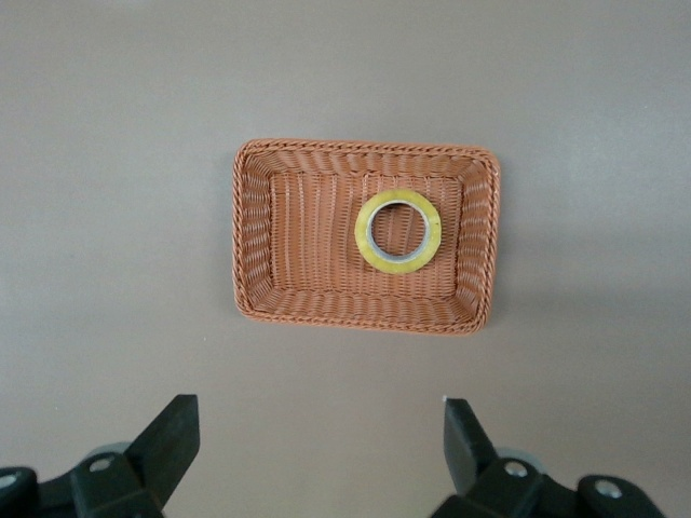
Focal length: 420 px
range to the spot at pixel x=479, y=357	61.0 cm.
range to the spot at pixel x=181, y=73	59.7 cm.
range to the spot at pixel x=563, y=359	59.9 cm.
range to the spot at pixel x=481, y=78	56.2 cm.
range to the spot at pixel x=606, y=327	58.9 cm.
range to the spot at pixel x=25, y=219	64.7 cm.
